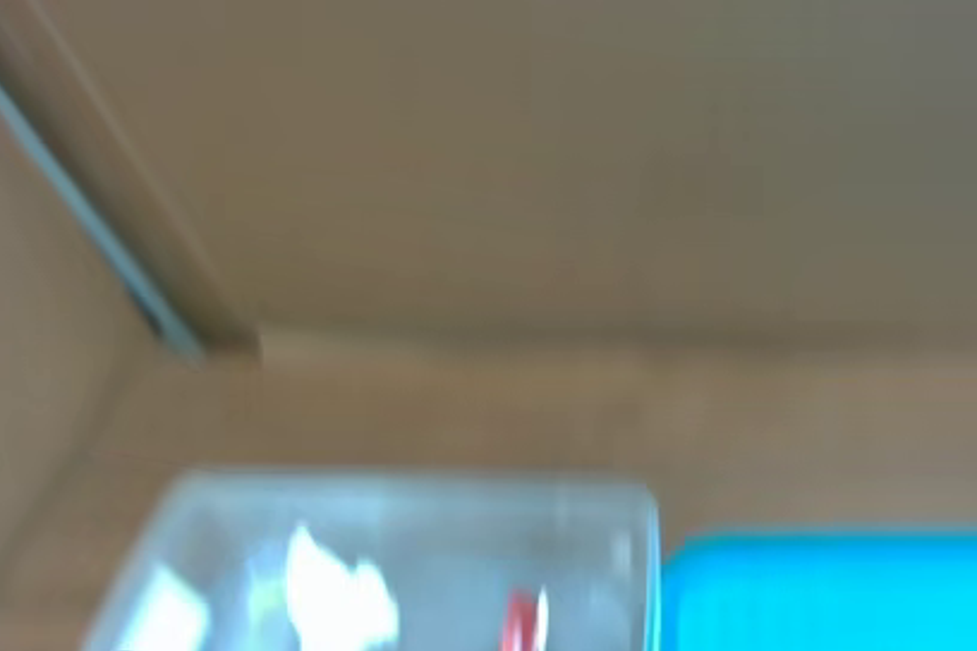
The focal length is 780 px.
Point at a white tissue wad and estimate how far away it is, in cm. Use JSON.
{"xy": [343, 609], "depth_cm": 48.9}
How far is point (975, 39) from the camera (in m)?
0.425
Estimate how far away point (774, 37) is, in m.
0.447
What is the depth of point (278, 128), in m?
0.582
